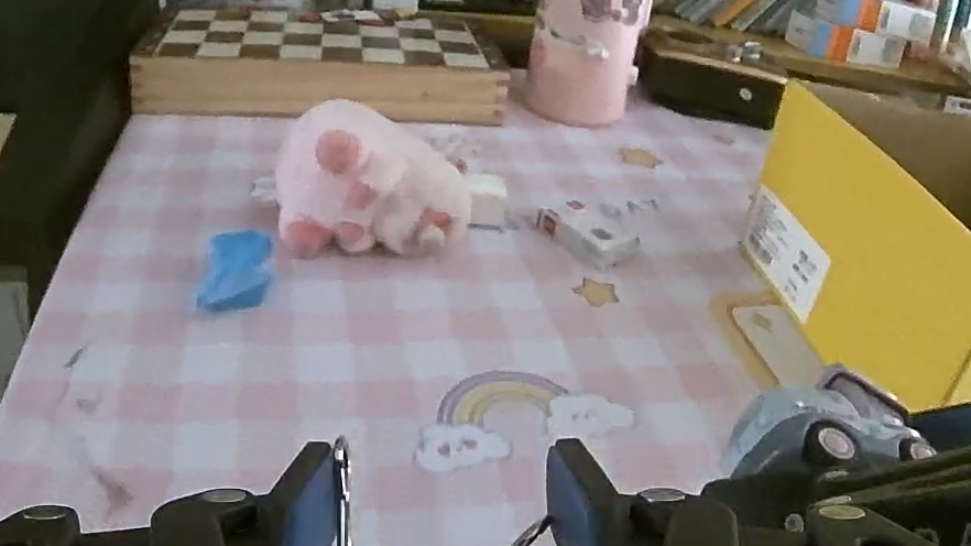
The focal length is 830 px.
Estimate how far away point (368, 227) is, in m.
0.44
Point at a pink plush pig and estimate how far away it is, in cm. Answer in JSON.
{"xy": [364, 184], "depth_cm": 41.4}
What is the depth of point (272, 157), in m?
0.54
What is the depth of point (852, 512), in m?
0.09
